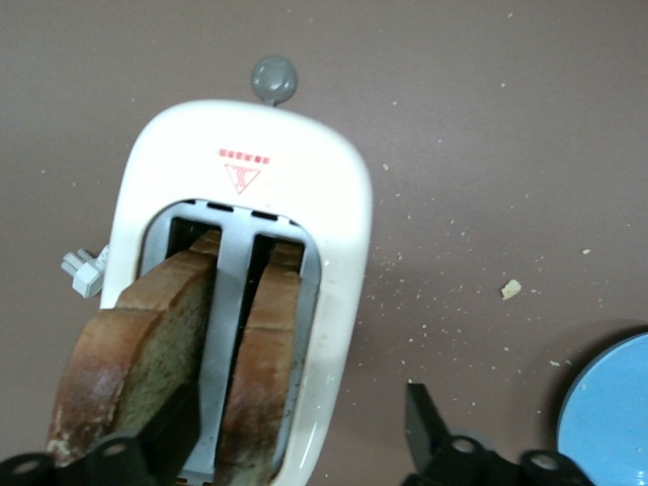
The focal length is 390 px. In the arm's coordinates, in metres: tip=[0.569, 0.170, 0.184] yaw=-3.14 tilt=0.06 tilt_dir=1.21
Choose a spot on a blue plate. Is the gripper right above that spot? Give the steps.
Blue plate: pixel (603, 414)
Where the gripper would land: (307, 365)
Offset right in the image ≈ 0.260 m
Offset up in the image ≈ -0.124 m
Image right, in the arm's axes = (cos(yaw), sin(yaw)) = (cos(-3.14), sin(-3.14)) = (-1.000, -0.002)
Image up, in the arm's axes = (-sin(yaw), cos(yaw)) = (0.002, -1.000)
Move = offset right × image right + offset up × image up = 0.260 × (-1.000, -0.002) + (-0.124) × (0.002, -1.000) = (-0.260, 0.123) m
New position = tip + move = (0.569, 0.170) + (-0.260, 0.123) = (0.309, 0.293) m
Distance to move = √((-0.260)² + 0.123²) = 0.288 m
Lined up (within 0.02 m)? 0.288 ≥ 0.02, so no
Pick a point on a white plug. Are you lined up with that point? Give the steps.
White plug: pixel (86, 268)
Where the gripper would land: (307, 365)
Offset right in the image ≈ -0.194 m
Offset up in the image ≈ 0.025 m
Image right, in the arm's axes = (cos(yaw), sin(yaw)) = (cos(-3.14), sin(-3.14)) = (-1.000, -0.002)
Image up, in the arm's axes = (-sin(yaw), cos(yaw)) = (0.002, -1.000)
Move = offset right × image right + offset up × image up = -0.194 × (-1.000, -0.002) + 0.025 × (0.002, -1.000) = (0.194, -0.025) m
New position = tip + move = (0.569, 0.170) + (0.194, -0.025) = (0.763, 0.145) m
Distance to move = √(0.194² + (-0.025)²) = 0.196 m
Lined up (within 0.02 m)? 0.196 ≥ 0.02, so no
